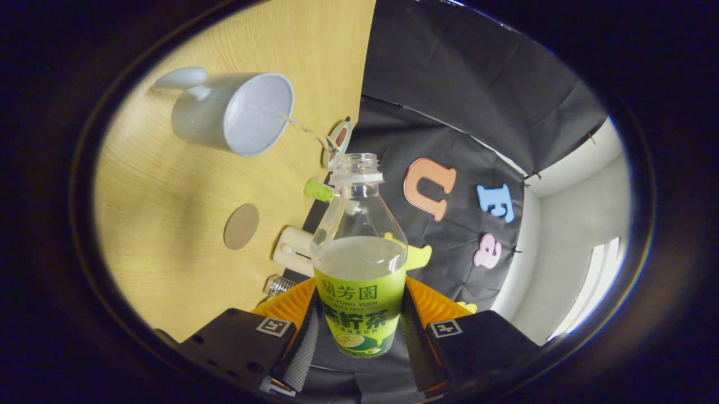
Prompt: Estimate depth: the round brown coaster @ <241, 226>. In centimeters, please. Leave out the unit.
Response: 32.0

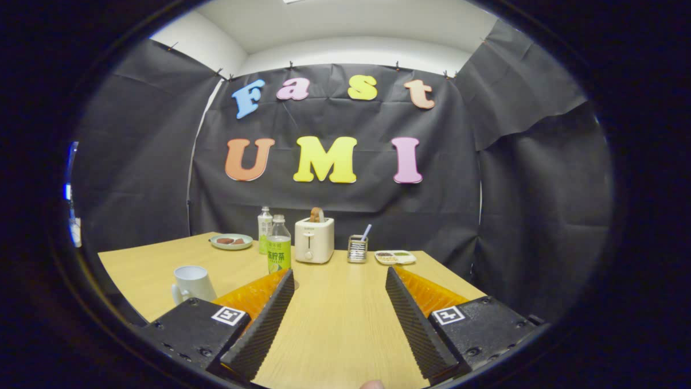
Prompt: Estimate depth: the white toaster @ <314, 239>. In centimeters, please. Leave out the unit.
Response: 60.3

